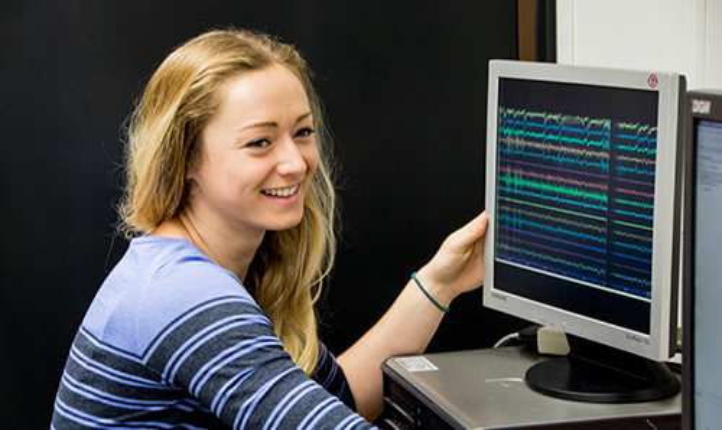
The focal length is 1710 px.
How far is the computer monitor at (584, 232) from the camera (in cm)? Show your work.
Edges: (587, 66), (580, 402)
Physical size ≈ 35.7 cm
Size in pixels = √((587 − 580)² + (402 − 66)²) = 336 px
Depth = focal length × physical size ÷ size in pixels = 1710 × 35.7 ÷ 336 = 181.7 cm
